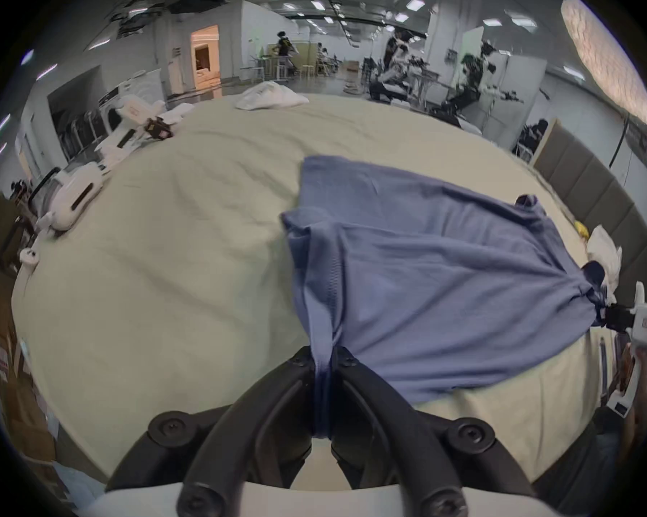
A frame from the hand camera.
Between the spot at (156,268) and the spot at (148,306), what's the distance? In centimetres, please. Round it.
Roughly 4 cm.

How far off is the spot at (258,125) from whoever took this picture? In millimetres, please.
The depth is 396 mm.

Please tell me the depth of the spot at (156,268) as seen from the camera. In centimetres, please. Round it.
Its depth is about 17 cm.

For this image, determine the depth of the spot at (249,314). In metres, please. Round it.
The depth is 0.15 m.

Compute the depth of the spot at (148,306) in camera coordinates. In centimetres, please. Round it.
About 15 cm.

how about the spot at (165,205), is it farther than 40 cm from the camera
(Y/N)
N

